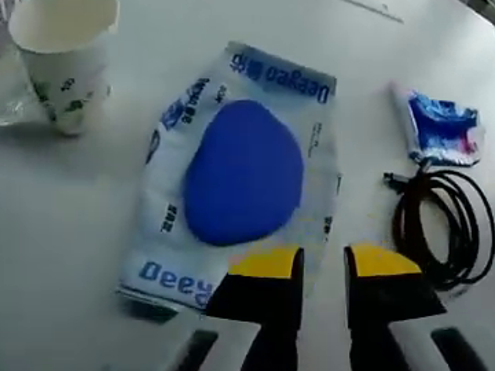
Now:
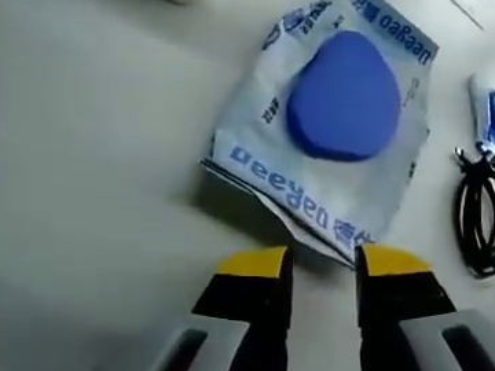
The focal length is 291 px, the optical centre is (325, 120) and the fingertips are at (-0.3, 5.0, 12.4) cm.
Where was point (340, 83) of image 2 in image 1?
[230, 164]
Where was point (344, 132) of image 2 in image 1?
[245, 214]
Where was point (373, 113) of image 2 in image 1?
[272, 180]
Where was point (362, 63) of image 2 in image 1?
[251, 131]
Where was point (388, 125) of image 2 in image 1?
[292, 187]
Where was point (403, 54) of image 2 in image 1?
[298, 100]
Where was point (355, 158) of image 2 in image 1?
[263, 234]
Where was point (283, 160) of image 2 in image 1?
[191, 260]
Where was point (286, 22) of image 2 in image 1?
[168, 119]
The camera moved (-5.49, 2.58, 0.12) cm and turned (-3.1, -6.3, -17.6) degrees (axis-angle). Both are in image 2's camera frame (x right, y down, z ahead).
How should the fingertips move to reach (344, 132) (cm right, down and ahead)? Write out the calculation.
In image 1: (245, 214)
Lens distortion: too large to triangulate
Estimated depth ≈ 16.9 cm
Right of the camera = (x - centre x) × depth / focal length = (344 - 325) × 16.9 / 291 = 1.1 cm
Down from the camera = (y - centre y) × depth / focal length = (132 - 120) × 16.9 / 291 = 0.7 cm
Offset = (right, down, depth) - fingertips = (1.1, 0.7, 16.9) - (-0.3, 5.0, 12.4) = (1.4, -4.3, 4.5) cm
Between the fingers? no
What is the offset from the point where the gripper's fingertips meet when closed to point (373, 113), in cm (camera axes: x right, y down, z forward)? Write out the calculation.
In image 1: (272, 180)
Lens distortion: small
With the camera's turn undone = (272, 180) rotated by (3.1, 6.3, 17.6) degrees = (292, 150)
Parallax in x = 292 - 373 = -81 px
Pixels from centre = 292 - 325 = -33 px
Depth = (focal length × move right - pixels from centre × move ahead) / parallax = (291 × (-5.49) - (-33) × 0.12) / (-81) = (-1597.59 - (-3.96)) / (-81) = -1593.63 / (-81) = 19.7 cm
Right of the camera = (x - centre x) × depth / focal length = (373 - 325) × 19.7 / 291 = 3.2 cm
Down from the camera = (y - centre y) × depth / focal length = (113 - 120) × 19.7 / 291 = -0.5 cm
Offset = (right, down, depth) - fingertips = (3.2, -0.5, 19.7) - (-0.3, 5.0, 12.4) = (3.5, -5.5, 7.3) cm
Between the fingers? no
